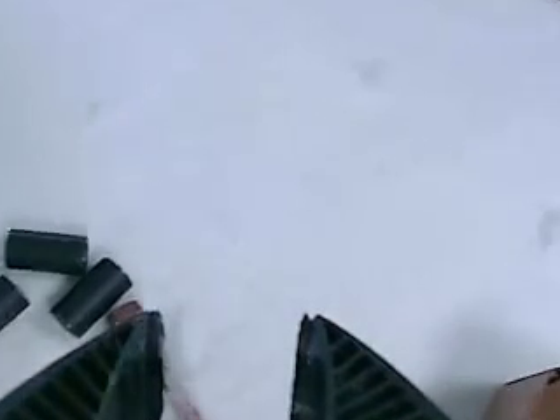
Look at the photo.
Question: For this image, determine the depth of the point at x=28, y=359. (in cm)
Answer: Around 32.5cm

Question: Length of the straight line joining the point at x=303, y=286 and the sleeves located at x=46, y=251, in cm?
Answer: Around 11.5cm

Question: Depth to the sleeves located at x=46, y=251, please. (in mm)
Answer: Around 327mm

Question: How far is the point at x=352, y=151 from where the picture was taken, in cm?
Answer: Around 38.1cm

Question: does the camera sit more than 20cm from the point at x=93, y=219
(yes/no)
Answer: Yes

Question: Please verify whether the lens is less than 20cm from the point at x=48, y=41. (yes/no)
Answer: No

